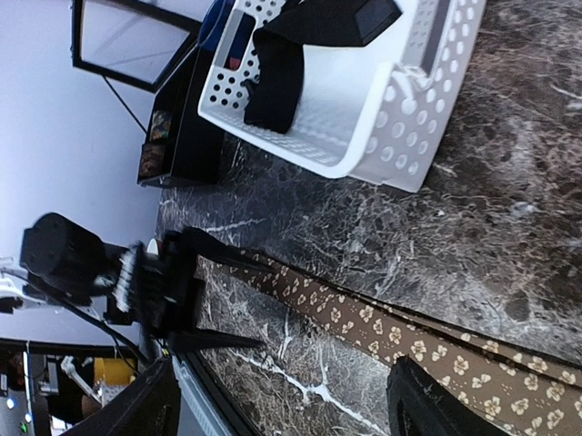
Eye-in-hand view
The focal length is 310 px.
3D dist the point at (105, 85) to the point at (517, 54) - 878mm
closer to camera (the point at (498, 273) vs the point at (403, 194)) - the point at (498, 273)
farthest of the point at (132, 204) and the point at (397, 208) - the point at (132, 204)
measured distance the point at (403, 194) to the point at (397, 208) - 11mm
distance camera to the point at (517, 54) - 142mm
